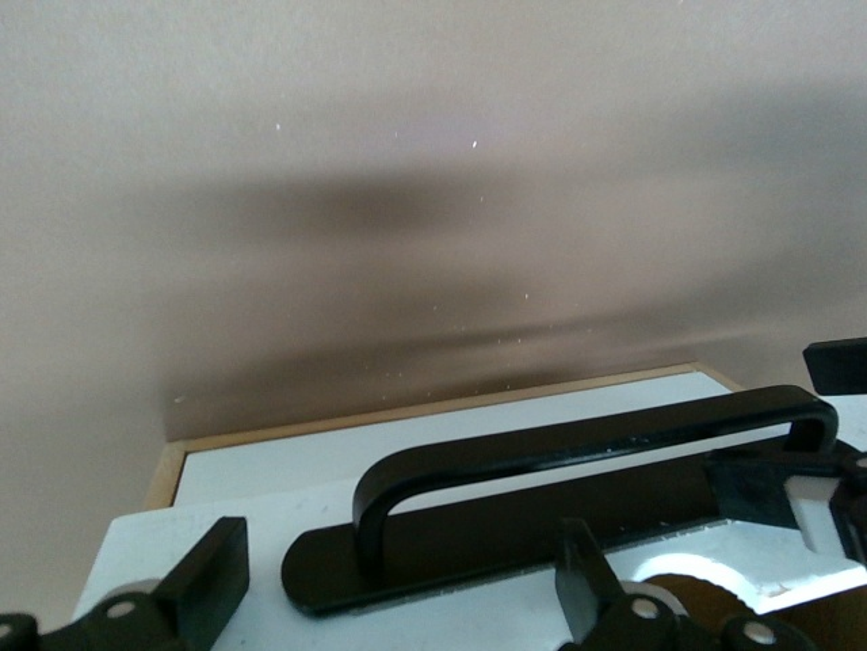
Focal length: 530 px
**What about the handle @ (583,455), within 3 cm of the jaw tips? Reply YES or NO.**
NO

